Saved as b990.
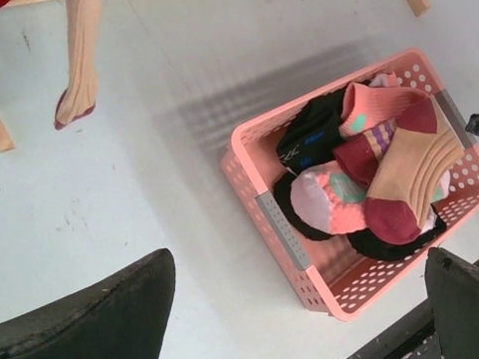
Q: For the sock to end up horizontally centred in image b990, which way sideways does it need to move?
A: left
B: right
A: A
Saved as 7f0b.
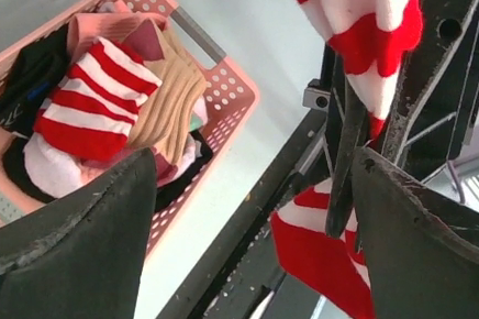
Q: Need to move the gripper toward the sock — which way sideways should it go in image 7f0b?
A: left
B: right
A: A
